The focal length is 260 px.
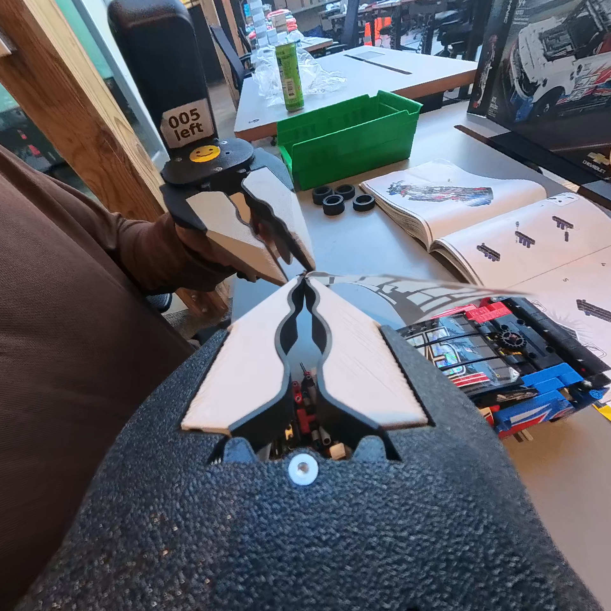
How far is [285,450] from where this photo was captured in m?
0.230

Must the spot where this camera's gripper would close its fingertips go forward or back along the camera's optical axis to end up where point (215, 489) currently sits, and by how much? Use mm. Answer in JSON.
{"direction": "back", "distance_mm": 104}

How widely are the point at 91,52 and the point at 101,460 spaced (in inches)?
189.65

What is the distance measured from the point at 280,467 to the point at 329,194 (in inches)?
21.78

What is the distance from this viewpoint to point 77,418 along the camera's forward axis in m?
0.205

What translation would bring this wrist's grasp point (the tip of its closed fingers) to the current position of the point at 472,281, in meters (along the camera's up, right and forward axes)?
(0.016, 0.211, 0.170)

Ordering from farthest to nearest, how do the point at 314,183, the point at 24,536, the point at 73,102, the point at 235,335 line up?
the point at 73,102, the point at 314,183, the point at 24,536, the point at 235,335

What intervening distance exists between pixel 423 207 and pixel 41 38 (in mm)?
982

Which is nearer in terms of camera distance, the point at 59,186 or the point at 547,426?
the point at 547,426

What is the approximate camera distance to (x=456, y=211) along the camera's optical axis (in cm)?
38.4

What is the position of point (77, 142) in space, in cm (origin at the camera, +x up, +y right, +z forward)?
(48.9, -68.1, 76.7)

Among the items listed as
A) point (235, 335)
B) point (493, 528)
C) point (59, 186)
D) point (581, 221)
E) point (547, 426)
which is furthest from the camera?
point (581, 221)

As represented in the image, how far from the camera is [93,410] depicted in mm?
218

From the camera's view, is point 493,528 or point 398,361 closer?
point 493,528

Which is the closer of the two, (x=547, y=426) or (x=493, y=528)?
(x=493, y=528)

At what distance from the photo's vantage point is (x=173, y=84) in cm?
17.1

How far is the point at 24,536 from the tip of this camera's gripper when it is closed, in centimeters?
23.8

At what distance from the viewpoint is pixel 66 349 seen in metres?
0.214

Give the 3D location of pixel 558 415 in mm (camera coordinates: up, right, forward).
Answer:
(-86, 197, 200)

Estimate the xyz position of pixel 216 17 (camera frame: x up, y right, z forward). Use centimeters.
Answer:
(407.1, -125.1, 361.7)

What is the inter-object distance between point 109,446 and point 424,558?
27.1 centimetres

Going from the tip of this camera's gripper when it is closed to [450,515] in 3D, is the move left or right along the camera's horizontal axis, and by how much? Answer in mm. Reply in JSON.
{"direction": "right", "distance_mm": 26}

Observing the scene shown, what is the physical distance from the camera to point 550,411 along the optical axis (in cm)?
19.7

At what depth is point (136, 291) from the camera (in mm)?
323

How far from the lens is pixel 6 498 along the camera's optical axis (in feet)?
0.517

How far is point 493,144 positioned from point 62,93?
1.104 m

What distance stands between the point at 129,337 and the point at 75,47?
3.219 feet
